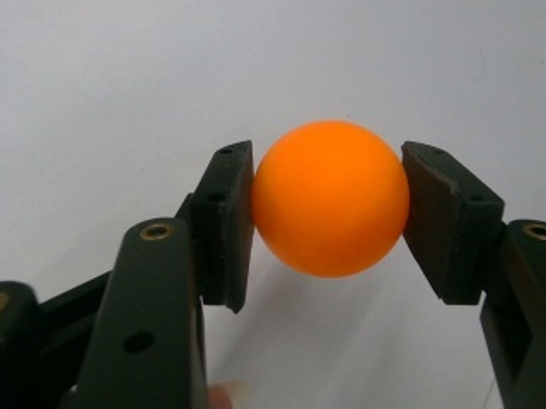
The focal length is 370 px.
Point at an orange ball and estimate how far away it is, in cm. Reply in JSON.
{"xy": [330, 193], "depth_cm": 8.4}
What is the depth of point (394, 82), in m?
0.204
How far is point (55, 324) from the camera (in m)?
0.069
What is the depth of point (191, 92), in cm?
17.7
